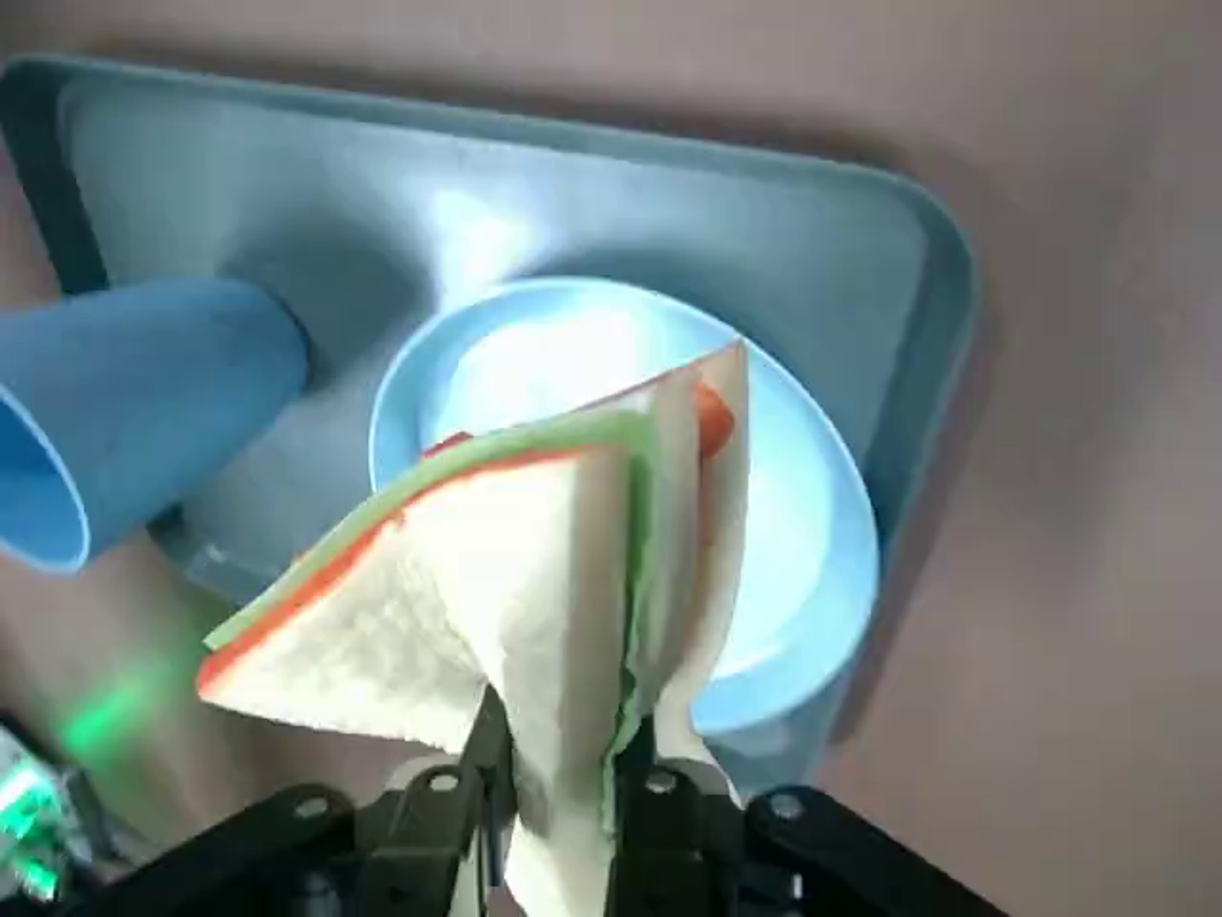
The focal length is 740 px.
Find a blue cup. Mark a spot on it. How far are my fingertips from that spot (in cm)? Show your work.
Where the fingertips would meet: at (573, 721), depth ≈ 15.6 cm
Blue cup: at (115, 411), depth ≈ 21.0 cm
Forward = object depth − fingertip depth = 21.0 − 15.6 = 5.4 cm
Right of the fingertips ≈ -13.4 cm
Down from the fingertips ≈ -6.9 cm
Distance = √(forward² + right² + down²) = √(5.4² + (-13.4)² + (-6.9)²) = 16.0 cm
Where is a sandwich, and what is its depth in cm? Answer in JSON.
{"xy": [518, 595], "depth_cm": 12.2}
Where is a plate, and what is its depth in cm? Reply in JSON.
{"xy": [802, 518], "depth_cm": 23.8}
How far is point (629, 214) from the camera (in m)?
0.218
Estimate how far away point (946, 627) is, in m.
0.257
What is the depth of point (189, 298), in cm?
25.2
